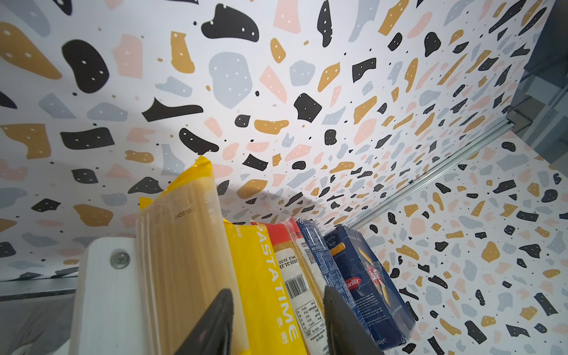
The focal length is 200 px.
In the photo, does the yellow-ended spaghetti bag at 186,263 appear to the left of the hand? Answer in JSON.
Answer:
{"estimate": true}
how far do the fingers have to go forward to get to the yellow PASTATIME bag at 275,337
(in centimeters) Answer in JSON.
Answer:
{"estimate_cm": 4.3}
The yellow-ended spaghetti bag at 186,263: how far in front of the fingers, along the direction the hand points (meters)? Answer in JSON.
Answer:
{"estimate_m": 0.040}
